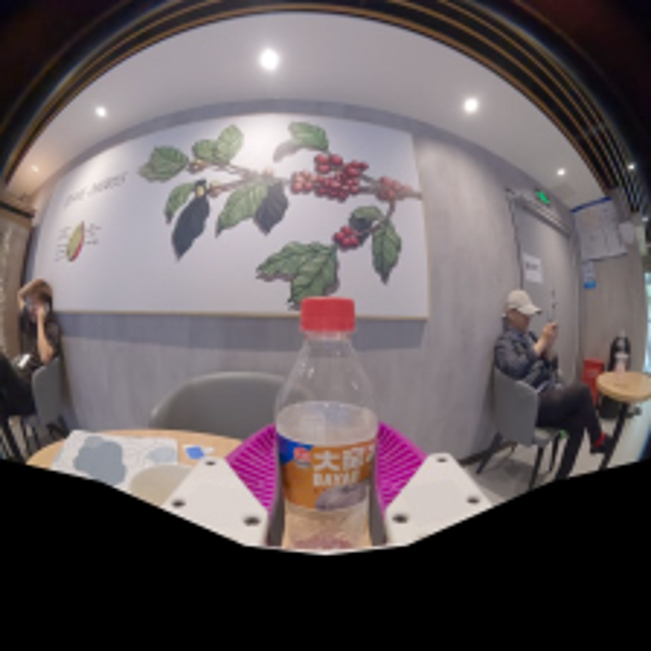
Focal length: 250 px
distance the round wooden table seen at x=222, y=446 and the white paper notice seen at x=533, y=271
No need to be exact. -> About 2.27 metres.
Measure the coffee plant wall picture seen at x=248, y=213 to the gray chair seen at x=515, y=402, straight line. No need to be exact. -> About 1.69 metres.
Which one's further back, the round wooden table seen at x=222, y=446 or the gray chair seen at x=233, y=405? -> The gray chair.
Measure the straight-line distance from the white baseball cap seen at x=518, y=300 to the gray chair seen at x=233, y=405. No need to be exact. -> About 1.70 metres.
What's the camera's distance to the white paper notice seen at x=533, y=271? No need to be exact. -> About 1.50 metres.
